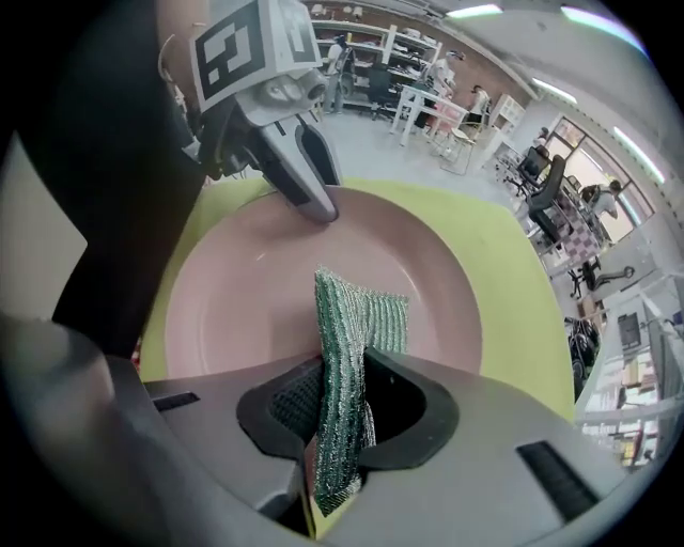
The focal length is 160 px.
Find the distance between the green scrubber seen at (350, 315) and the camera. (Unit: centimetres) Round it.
10 centimetres
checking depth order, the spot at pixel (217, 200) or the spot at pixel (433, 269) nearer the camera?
the spot at pixel (433, 269)
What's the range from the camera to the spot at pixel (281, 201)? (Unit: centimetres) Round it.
13 centimetres
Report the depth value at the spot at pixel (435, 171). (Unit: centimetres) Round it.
174 centimetres
